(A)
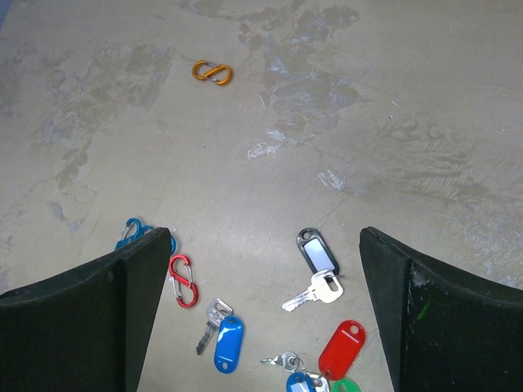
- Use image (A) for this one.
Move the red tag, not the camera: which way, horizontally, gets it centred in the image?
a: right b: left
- b
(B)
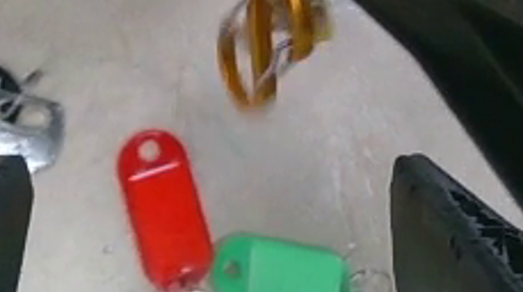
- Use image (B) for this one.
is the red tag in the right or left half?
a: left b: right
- a
